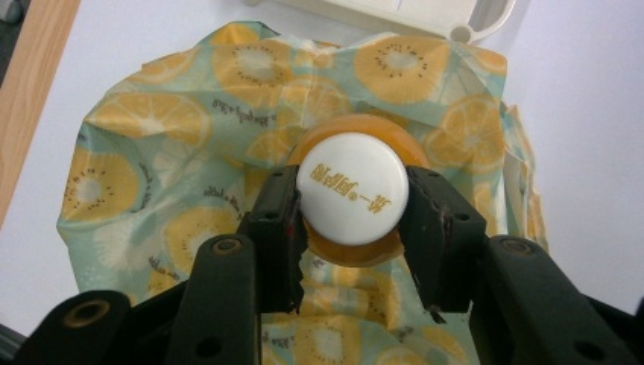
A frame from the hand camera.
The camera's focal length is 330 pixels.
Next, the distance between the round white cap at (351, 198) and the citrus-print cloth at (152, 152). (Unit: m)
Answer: 0.130
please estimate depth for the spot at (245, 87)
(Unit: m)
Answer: 0.180
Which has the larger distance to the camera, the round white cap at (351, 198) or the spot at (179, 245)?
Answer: spot at (179, 245)
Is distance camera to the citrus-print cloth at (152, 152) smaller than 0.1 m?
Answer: Nope.
